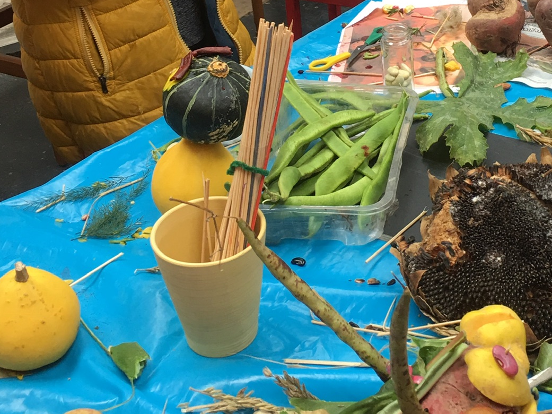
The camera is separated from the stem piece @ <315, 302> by 25.8 in.
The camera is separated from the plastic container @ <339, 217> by 36.7 in.
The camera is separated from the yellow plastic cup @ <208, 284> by 30.1 in.
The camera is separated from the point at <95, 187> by 40.3 in.
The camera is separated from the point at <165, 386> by 31.3 in.
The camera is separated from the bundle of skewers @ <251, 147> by 31.5 in.
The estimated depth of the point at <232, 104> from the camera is 33.9 in.
